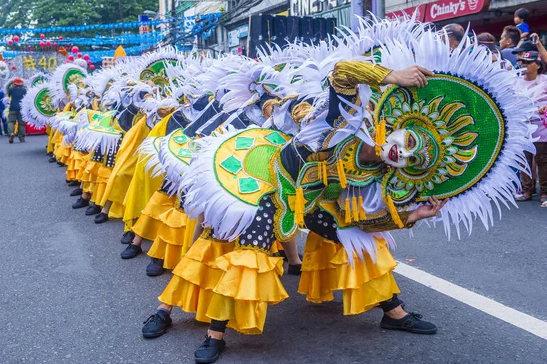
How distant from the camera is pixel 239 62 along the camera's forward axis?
4125 mm

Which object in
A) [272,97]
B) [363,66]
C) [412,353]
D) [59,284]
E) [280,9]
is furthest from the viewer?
[280,9]

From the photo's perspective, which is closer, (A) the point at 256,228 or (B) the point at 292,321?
(A) the point at 256,228

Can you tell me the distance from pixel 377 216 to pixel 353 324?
80 cm

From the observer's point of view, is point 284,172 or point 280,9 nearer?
point 284,172

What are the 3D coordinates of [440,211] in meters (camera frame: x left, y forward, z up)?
(-0.79, 3.14, -0.14)

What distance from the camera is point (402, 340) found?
11.3ft

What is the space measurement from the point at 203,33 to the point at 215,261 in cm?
2354

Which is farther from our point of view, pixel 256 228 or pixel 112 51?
pixel 112 51

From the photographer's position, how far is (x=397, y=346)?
3354 mm

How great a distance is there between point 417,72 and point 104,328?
7.52 ft

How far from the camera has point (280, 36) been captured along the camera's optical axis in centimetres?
714

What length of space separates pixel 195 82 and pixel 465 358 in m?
2.67

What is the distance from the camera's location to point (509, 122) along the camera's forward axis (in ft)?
9.40

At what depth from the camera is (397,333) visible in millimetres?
3524

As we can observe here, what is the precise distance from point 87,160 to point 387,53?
5.71m

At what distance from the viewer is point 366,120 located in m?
2.96

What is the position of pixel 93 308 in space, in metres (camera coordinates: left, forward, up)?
(1.13, 4.16, -0.79)

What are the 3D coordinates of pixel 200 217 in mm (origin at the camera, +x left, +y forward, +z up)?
(398, 3626, -194)

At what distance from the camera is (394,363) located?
10.4 feet

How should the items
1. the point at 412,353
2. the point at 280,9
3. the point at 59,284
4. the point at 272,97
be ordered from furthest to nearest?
the point at 280,9
the point at 59,284
the point at 272,97
the point at 412,353

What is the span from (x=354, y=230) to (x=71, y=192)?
249 inches

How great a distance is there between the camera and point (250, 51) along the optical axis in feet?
22.0
